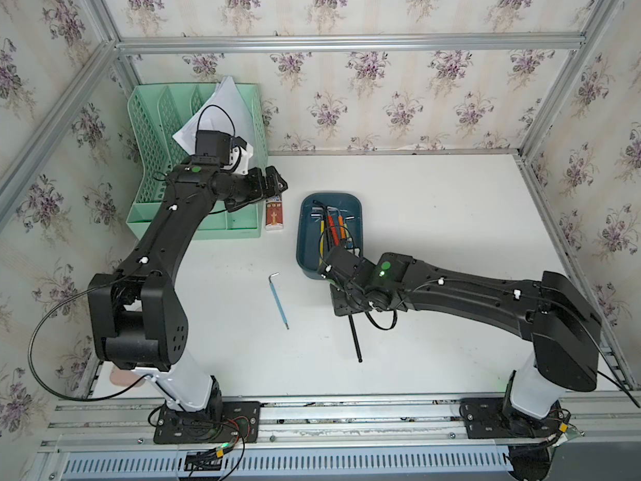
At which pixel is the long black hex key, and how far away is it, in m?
(327, 238), 1.014 m
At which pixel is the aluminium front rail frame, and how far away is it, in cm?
(434, 423), 75.6 cm
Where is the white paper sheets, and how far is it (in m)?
(226, 110), 0.761 m
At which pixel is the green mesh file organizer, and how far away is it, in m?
(157, 111), 0.975 m
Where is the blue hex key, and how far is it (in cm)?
(274, 295), 92.4 cm
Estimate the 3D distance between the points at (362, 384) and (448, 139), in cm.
79.8
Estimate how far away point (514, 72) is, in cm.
107.4
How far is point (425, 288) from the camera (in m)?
0.533
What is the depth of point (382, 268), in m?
0.591
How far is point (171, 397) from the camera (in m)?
0.572
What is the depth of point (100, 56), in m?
0.893
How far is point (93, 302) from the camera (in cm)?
44.5
